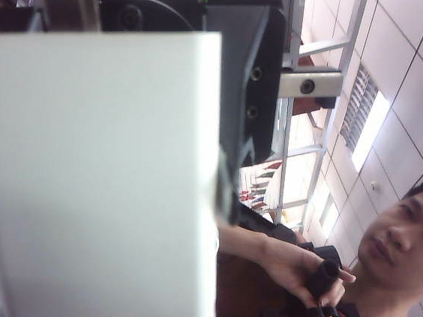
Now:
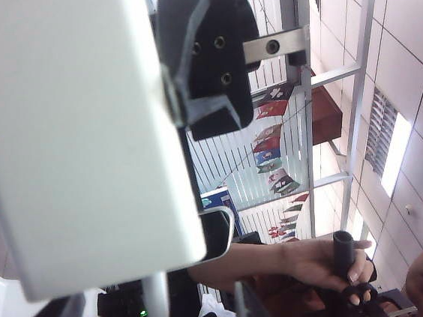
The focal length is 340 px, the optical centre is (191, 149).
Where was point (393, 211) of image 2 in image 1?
[359, 186]
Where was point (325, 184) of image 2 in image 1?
[298, 155]
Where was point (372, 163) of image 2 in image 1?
[346, 138]
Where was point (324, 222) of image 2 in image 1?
[292, 190]
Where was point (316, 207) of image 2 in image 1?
[287, 175]
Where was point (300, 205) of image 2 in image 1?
[272, 173]
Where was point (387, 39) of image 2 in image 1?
[380, 15]
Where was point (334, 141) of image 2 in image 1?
[312, 113]
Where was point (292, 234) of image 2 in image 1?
[261, 199]
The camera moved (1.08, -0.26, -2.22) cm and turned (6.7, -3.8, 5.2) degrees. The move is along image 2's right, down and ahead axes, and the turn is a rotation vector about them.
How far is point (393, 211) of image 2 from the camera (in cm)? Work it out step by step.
In image 1: (359, 186)
Lens distortion: small
Corrected for the turn = (359, 186) rotated by (-6.7, 3.8, -5.2) degrees = (396, 212)
Disparity in x = 396 − 393 = 3 px, too small to triangulate
Estimated depth ≈ 280.6 cm
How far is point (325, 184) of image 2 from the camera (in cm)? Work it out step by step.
In image 1: (298, 155)
Lens distortion: small
Corrected for the turn = (298, 155) rotated by (-6.7, 3.8, -5.2) degrees = (326, 184)
Disparity in x = 326 − 325 = 1 px, too small to triangulate
Estimated depth ≈ 297.8 cm
